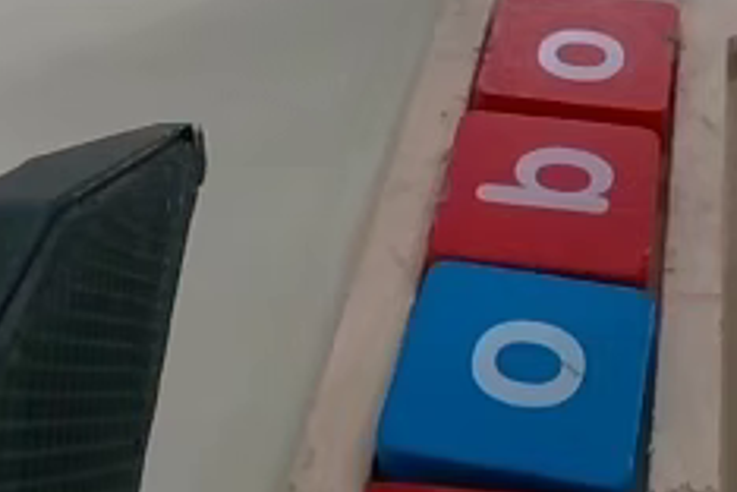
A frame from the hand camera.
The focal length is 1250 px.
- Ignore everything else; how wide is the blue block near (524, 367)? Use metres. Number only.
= 0.029
